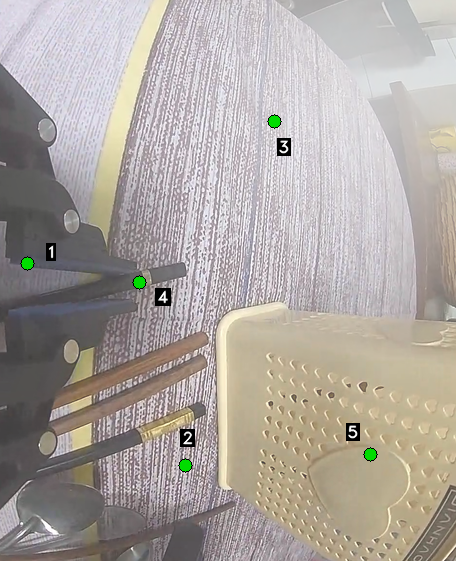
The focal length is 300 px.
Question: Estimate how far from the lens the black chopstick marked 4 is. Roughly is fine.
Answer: 0.13 m

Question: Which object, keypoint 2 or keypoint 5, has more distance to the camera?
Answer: keypoint 2

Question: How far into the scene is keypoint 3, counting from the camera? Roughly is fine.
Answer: 0.19 m

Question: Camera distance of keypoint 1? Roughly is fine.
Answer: 0.06 m

